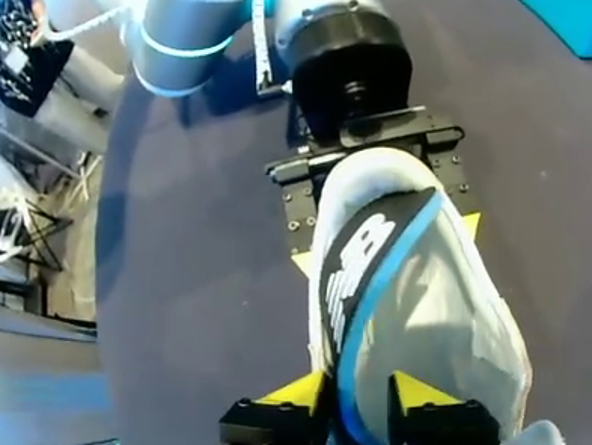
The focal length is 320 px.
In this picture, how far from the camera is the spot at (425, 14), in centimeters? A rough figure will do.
31 cm

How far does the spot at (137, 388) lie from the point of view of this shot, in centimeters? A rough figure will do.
27 cm

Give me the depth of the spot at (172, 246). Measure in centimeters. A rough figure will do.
31 cm

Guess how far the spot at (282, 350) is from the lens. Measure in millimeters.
232 mm

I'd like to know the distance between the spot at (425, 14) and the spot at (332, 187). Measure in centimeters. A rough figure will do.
33 cm

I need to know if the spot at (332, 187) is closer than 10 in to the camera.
yes

